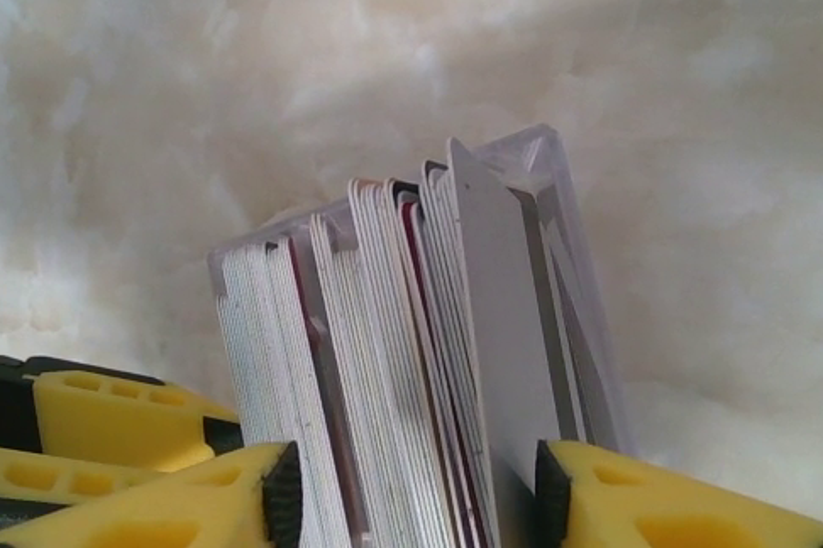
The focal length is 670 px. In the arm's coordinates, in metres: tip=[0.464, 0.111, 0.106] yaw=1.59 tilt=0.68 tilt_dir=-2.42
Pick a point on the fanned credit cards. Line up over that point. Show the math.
Fanned credit cards: at (381, 352)
Where the gripper would land: (456, 450)
Gap right in the picture ≈ -0.017 m
Gap up in the picture ≈ 0.014 m
Picture right, in the arm's axes = (cos(yaw), sin(yaw)) = (cos(1.59), sin(1.59)) = (-0.019, 1.000)
Picture up, in the arm's axes = (-sin(yaw), cos(yaw)) = (-1.000, -0.019)
Move = gap right × picture right + gap up × picture up = -0.017 × (-0.019, 1.000) + 0.014 × (-1.000, -0.019) = (-0.014, -0.017) m
Goal = tip + move = (0.464, 0.111) + (-0.014, -0.017) = (0.450, 0.094) m
Distance to move = √((-0.014)² + (-0.017)²) = 0.022 m
Lined up before the move (within 0.02 m)? 0.022 ≥ 0.02, so no
